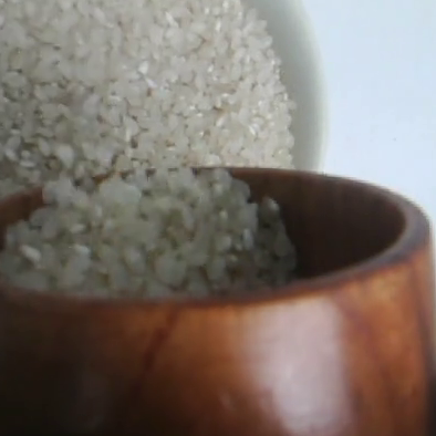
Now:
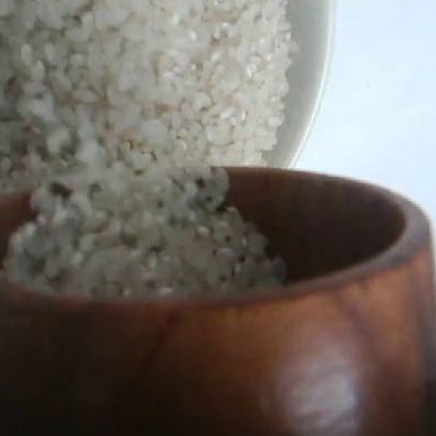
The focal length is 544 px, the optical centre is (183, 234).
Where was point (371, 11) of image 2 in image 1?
[385, 72]
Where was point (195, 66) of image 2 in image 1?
[203, 133]
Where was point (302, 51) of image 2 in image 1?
[301, 107]
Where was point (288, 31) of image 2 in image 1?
[284, 92]
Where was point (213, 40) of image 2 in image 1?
[215, 109]
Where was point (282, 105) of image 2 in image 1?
[290, 156]
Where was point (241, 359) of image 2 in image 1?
moved
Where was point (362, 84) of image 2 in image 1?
[392, 138]
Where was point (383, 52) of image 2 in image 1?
[407, 106]
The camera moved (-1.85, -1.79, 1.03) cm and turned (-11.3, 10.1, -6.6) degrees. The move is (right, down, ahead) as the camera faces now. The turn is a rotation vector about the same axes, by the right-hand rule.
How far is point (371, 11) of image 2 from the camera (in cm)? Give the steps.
In image 1: (385, 72)
Lens distortion: small
Corrected for the turn = (385, 72) rotated by (11.3, -10.1, 6.6) degrees = (316, -21)
Disparity in x = 316 - 371 = -55 px
Pixels from centre = 316 - 183 = 133 px
Depth = (focal length · move right - pixels from centre · move ahead) / disparity = (544 · (-1.85) - 133 · 1.03) / (-55) = (-1006.4 - 136.99) / (-55) = -1143.39 / (-55) = 20.8 cm
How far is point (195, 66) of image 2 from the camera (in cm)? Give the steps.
In image 1: (203, 133)
Lens distortion: small
Corrected for the turn = (203, 133) rotated by (11.3, -10.1, 6.6) degrees = (124, 12)
Disparity in x = 124 - 195 = -71 px
Pixels from centre = 124 - 183 = -59 px
Depth = (focal length · move right - pixels from centre · move ahead) / disparity = (544 · (-1.85) - (-59) · 1.03) / (-71) = (-1006.4 - (-60.77)) / (-71) = -945.63 / (-71) = 13.3 cm
